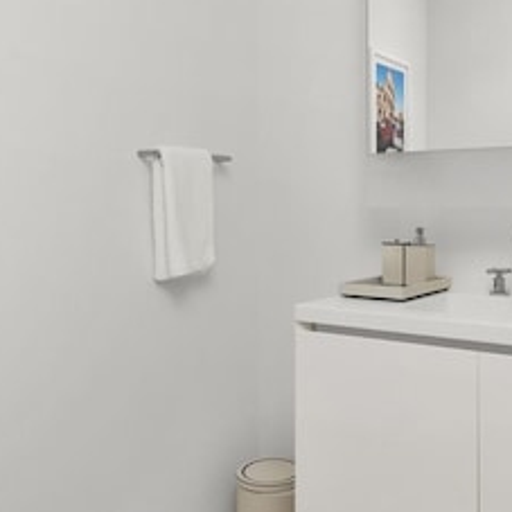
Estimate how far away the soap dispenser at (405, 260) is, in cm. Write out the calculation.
Edge pixels: (416, 227), (416, 285)
Real size: about 15.5 cm
Size in the image = 285 - 227 = 58 px
Focal length: about 700 px
Distance from the camera = focal length * real size / size in the image = 700 * 15.5 / 58 = 187.1 cm
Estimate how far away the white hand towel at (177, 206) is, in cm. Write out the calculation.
Edge pixels: (180, 147), (188, 276)
Real size: about 36.3 cm
Size in the image = sqrt((188 - 180)^2 + (276 - 147)^2) = 129 px
Distance from the camera = focal length * real size / size in the image = 700 * 36.3 / 129 = 197.0 cm
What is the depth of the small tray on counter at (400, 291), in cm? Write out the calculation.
Edge pixels: (339, 289), (450, 287)
Real size: about 29.2 cm
Size in the image = sqrt((450 - 339)^2 + (289 - 287)^2) = 111 px
Distance from the camera = focal length * real size / size in the image = 700 * 29.2 / 111 = 184.1 cm
